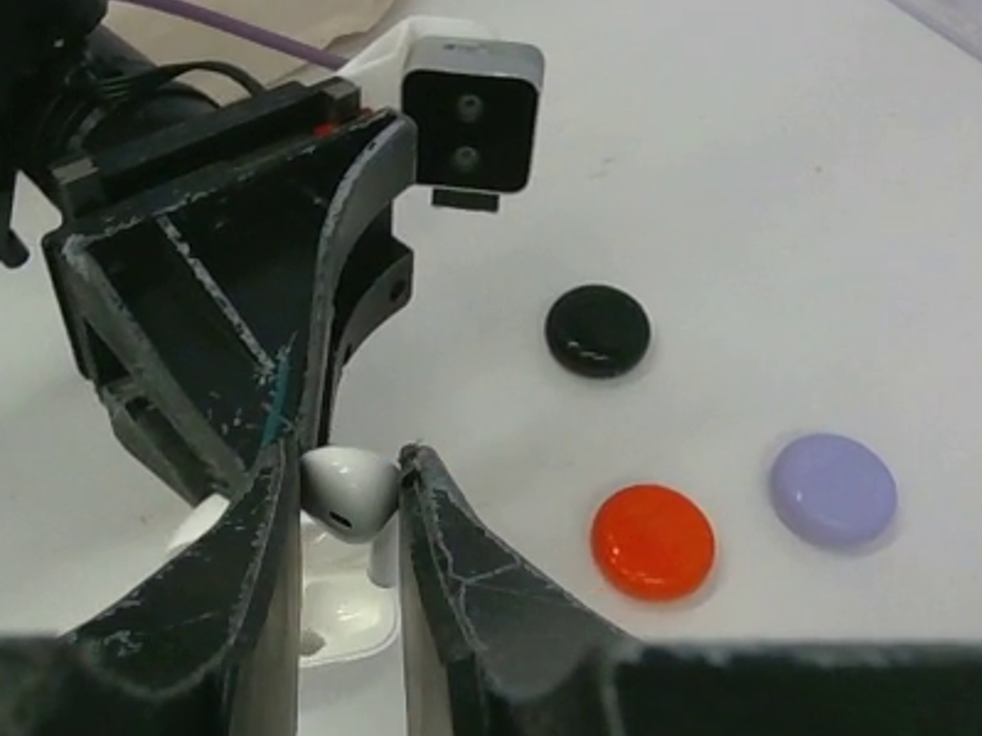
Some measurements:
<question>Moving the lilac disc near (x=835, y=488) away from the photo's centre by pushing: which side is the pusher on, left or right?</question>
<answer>left</answer>
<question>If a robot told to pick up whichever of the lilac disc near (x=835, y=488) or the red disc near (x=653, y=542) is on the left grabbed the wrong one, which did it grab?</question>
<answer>the lilac disc</answer>
